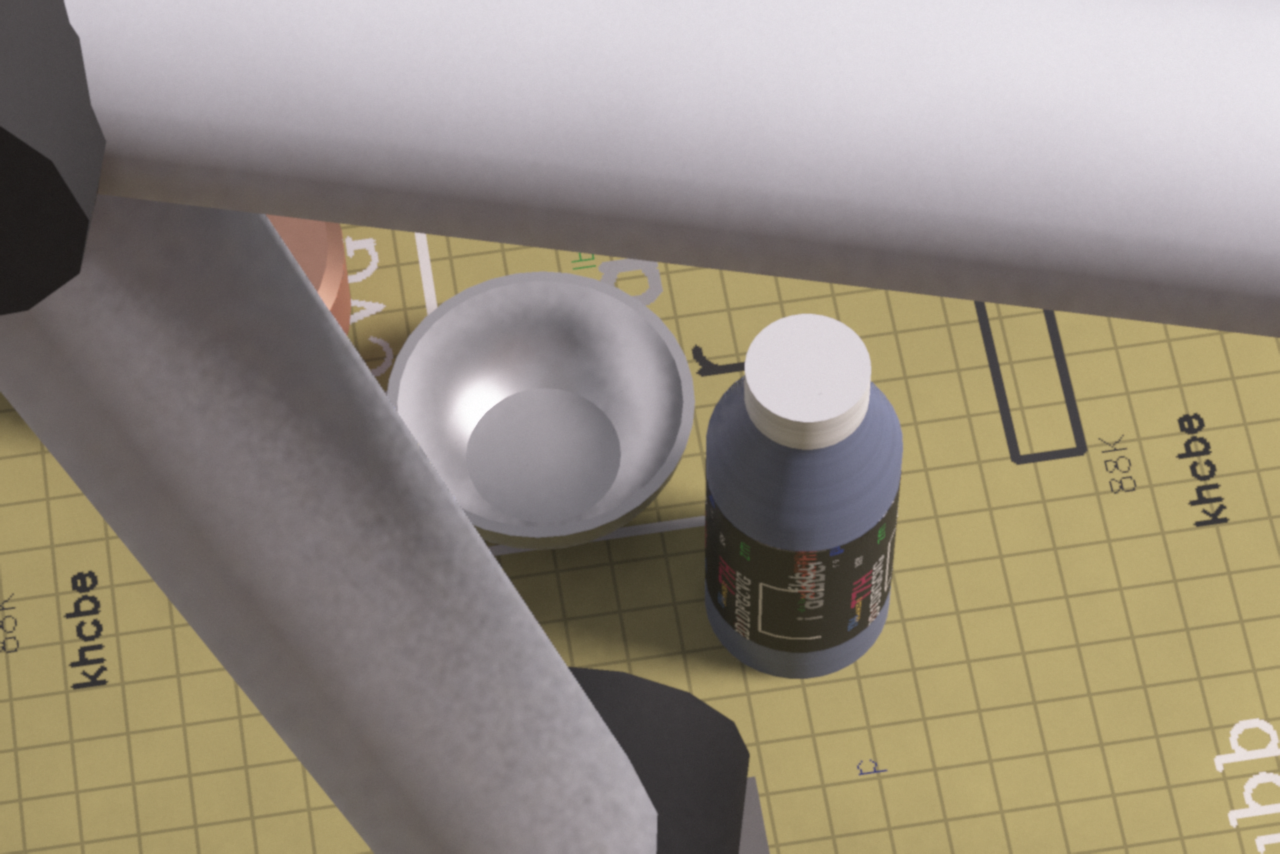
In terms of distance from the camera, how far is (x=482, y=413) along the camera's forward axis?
1132 mm

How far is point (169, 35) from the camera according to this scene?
0.583 metres

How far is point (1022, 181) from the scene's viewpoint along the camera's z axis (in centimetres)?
59.6

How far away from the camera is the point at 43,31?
22.73 inches

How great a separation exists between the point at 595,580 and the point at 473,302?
81 mm

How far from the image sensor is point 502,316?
1128 mm

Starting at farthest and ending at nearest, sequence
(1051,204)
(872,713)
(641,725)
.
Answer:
(872,713) → (641,725) → (1051,204)

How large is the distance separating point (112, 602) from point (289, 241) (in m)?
0.106

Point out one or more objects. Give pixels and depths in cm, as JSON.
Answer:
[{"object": "bowl", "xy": [546, 406], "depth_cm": 113.3}]

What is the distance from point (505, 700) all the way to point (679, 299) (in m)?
0.409

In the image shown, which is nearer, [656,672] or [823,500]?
[823,500]

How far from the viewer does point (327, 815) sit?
1.078 meters

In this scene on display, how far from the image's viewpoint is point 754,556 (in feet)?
3.430

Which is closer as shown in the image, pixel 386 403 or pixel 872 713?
pixel 386 403

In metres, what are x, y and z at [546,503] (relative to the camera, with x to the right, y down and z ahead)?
(-0.025, 0.020, 1.118)

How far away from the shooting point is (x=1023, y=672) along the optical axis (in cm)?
109.6

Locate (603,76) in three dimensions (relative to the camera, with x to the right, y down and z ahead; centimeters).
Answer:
(-0.5, -4.9, 58.9)

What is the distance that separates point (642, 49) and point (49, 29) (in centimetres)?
8.2
